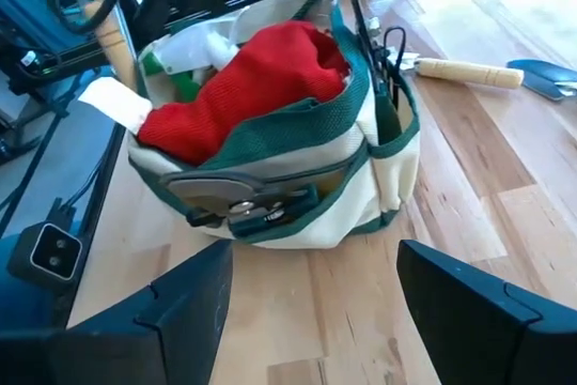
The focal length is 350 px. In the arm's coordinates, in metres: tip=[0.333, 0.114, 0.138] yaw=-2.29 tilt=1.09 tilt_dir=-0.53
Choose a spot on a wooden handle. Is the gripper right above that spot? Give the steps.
Wooden handle: pixel (111, 43)
Spot straight below the gripper: (383, 365)
Error right in the picture ≈ -0.124 m
Error up in the picture ≈ 0.161 m
Picture right, in the arm's axes = (cos(yaw), sin(yaw)) = (cos(-2.29), sin(-2.29)) = (-0.659, -0.752)
Picture up, in the arm's axes = (-sin(yaw), cos(yaw)) = (0.752, -0.659)
Move = error right × picture right + error up × picture up = -0.124 × (-0.659, -0.752) + 0.161 × (0.752, -0.659) = (0.203, -0.013) m
Target = tip + move = (0.333, 0.114) + (0.203, -0.013) = (0.536, 0.101) m
Length of the move = √(0.203² + (-0.013)²) = 0.203 m
Lined up (within 0.02 m)? 0.203 ≥ 0.02, so no
